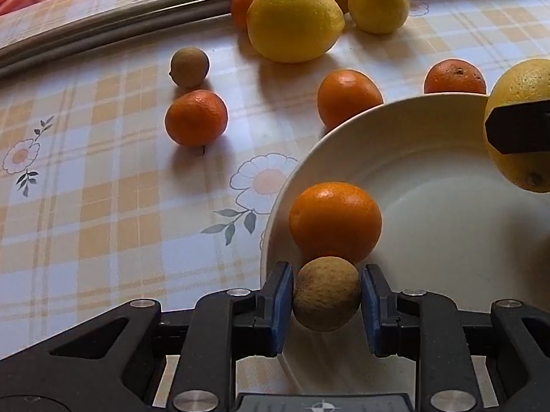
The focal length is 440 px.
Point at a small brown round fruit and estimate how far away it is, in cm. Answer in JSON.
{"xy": [327, 290], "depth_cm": 13.4}
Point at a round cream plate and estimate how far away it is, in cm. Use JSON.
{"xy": [463, 234], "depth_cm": 20.1}
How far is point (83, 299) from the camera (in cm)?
18.4
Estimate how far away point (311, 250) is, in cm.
17.3
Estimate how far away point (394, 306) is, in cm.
10.8
